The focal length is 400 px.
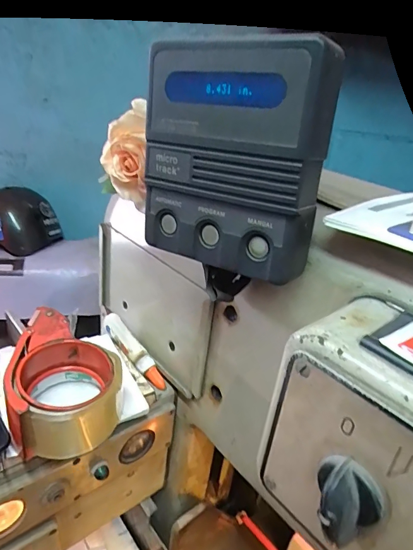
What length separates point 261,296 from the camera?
32.7 cm

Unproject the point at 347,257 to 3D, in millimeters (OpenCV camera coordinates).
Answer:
(93, -12, 267)

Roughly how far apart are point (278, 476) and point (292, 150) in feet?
0.634

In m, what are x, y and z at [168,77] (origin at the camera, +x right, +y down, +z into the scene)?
(-0.025, -0.131, 0.267)

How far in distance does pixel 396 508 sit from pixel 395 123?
1172mm

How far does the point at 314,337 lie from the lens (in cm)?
20.4

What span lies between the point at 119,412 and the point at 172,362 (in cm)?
11.4

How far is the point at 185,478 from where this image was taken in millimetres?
514

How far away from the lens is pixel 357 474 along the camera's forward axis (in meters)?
0.189

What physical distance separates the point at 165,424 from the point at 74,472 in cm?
10.8

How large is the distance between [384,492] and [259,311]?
16.9cm

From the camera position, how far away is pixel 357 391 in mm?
185

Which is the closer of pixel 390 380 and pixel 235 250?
pixel 390 380

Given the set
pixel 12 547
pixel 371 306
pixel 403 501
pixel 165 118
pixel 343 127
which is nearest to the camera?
pixel 403 501

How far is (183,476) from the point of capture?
0.513 metres

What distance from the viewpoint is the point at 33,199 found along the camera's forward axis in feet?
3.453

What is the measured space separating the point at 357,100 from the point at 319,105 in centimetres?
94.0

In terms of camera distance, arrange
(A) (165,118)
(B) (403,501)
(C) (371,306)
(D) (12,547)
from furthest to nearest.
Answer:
1. (D) (12,547)
2. (A) (165,118)
3. (C) (371,306)
4. (B) (403,501)

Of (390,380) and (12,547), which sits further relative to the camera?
(12,547)

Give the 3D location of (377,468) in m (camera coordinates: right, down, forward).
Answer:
(0.079, 0.090, 0.186)

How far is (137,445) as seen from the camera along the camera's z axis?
43.8 cm

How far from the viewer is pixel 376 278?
25.1 centimetres

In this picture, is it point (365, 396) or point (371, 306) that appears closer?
point (365, 396)
